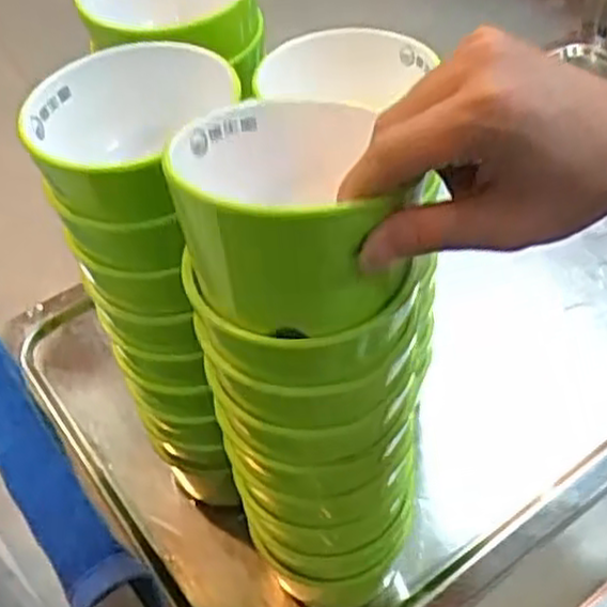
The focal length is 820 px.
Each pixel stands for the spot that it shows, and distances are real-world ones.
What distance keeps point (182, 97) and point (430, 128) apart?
8.38 inches

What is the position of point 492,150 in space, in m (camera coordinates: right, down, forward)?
(0.066, -0.054, 0.283)

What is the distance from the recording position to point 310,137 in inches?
16.39

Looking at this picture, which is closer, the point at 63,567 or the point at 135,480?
the point at 63,567

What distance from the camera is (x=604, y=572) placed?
3.666ft

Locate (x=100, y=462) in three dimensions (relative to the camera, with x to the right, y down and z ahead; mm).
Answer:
(-162, 127, 663)

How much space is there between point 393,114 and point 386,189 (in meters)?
0.03

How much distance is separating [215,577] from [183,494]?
7.3cm

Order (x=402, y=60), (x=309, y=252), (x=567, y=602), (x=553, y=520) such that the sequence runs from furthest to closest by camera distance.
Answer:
1. (x=567, y=602)
2. (x=553, y=520)
3. (x=402, y=60)
4. (x=309, y=252)

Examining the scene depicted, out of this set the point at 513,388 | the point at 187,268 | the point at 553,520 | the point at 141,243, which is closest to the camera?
the point at 187,268

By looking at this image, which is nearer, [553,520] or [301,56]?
[301,56]

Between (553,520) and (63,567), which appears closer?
(63,567)

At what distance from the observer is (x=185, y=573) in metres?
0.59

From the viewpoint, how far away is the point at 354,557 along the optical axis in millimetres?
508

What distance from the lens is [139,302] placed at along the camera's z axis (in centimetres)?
45.0

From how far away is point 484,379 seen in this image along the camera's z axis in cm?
73.3

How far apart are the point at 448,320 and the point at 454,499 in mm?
184

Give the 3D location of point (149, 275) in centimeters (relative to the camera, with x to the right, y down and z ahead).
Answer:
(-8.0, -1.5, 42.8)

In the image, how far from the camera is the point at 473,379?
2.376 ft

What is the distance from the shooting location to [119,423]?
2.243 feet

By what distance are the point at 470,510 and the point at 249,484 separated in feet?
1.22

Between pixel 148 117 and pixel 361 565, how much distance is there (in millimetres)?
301

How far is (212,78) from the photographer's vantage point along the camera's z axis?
1.427 feet
